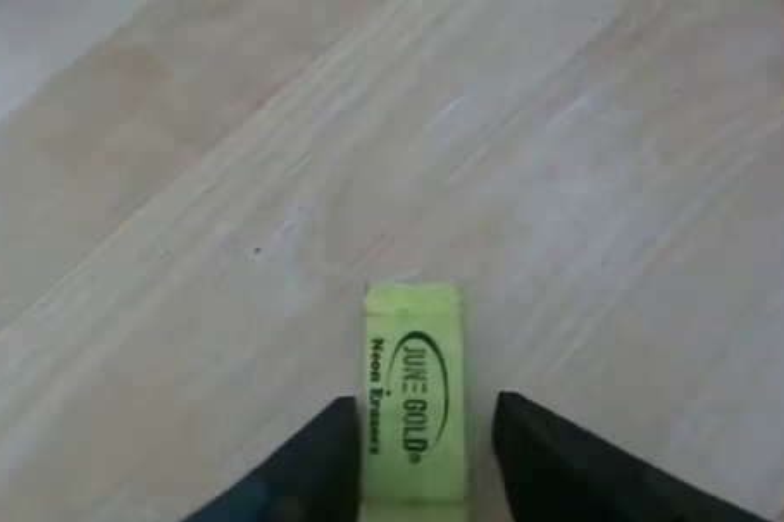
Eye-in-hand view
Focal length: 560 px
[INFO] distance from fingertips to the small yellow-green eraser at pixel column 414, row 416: 0.3 inches.
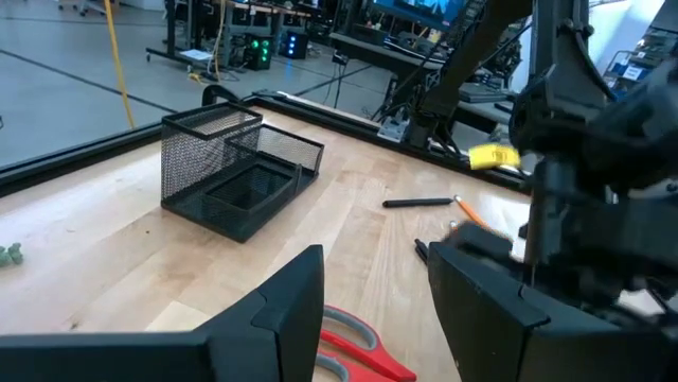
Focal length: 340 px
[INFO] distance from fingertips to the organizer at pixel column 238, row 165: 12.4 inches.
